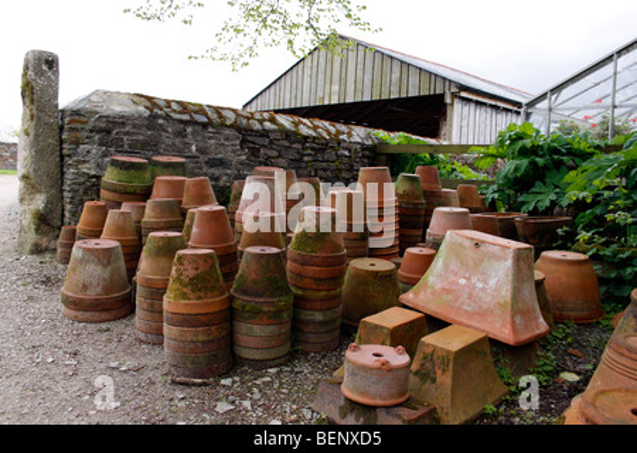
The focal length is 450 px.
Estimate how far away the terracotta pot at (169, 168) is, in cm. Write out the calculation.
Edges: (150, 166), (187, 165)
Physical size ≈ 37.8 cm
Apparent size = √((187 − 150)² + (166 − 165)²) = 37 px
Depth = focal length × physical size / apparent size = 450 × 37.8 / 37 = 459.7 cm
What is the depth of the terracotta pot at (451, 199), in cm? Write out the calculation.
Edges: (450, 188), (450, 206)
Physical size ≈ 18.6 cm
Apparent size = 206 − 188 = 18 px
Depth = focal length × physical size / apparent size = 450 × 18.6 / 18 = 465.0 cm
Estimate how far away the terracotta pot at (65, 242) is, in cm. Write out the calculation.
Edges: (70, 225), (59, 263)
Physical size ≈ 39.3 cm
Apparent size = √((70 − 59)² + (263 − 225)²) = 40 px
Depth = focal length × physical size / apparent size = 450 × 39.3 / 40 = 442.1 cm
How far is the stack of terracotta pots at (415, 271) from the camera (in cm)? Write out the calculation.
Edges: (424, 246), (401, 293)
Physical size ≈ 39.0 cm
Apparent size = √((424 − 401)² + (293 − 246)²) = 52 px
Depth = focal length × physical size / apparent size = 450 × 39.0 / 52 = 337.5 cm
